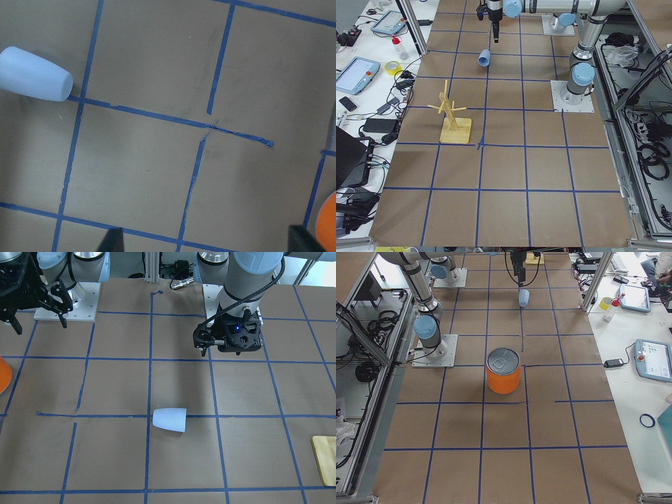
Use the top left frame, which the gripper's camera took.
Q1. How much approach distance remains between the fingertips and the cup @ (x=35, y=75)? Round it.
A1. about 29 centimeters

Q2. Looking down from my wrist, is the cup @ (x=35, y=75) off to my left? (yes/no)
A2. yes

